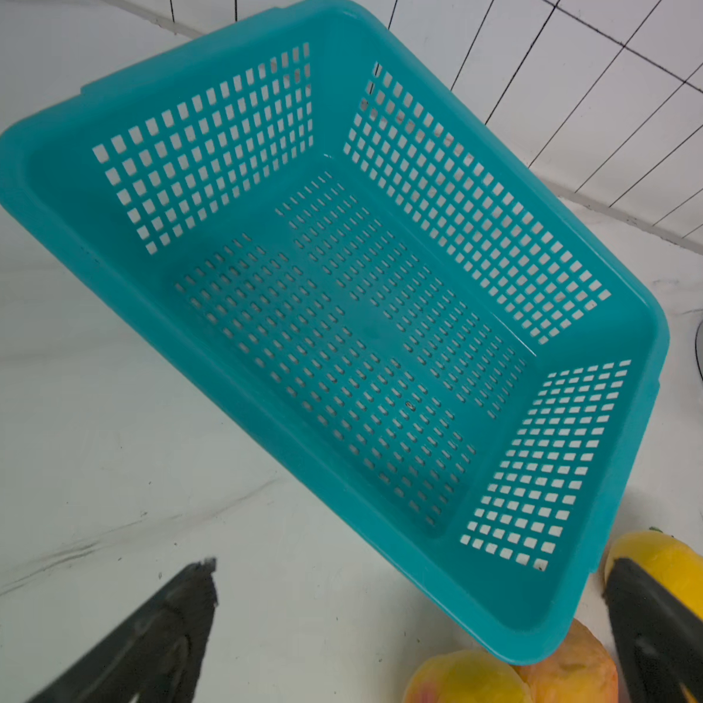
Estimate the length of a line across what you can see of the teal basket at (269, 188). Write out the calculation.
Real span ≈ 35.5 cm
Opposite edges: (137, 65), (616, 509)
Span in the image = √((616 − 137)² + (509 − 65)²) = 653 px
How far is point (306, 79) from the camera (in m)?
0.30
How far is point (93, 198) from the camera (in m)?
0.22
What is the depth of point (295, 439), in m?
0.18
